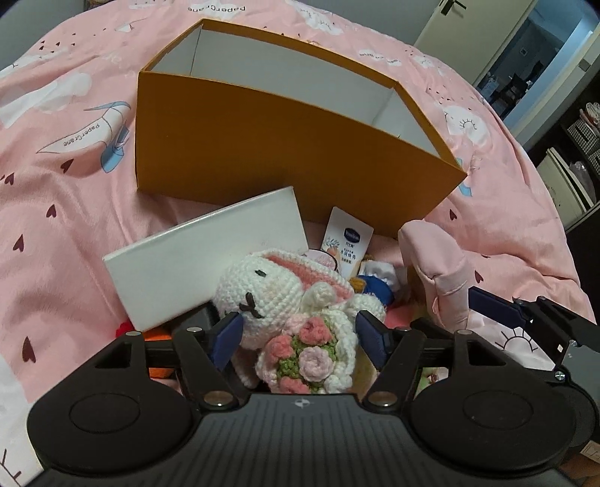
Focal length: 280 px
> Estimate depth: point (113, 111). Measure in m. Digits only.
0.239
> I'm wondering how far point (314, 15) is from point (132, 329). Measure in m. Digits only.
1.044
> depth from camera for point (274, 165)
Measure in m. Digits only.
0.216
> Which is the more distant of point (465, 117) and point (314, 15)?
point (314, 15)
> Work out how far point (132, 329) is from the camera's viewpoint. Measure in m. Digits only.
0.179
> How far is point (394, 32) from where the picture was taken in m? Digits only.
1.640
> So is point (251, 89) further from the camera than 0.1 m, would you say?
Yep
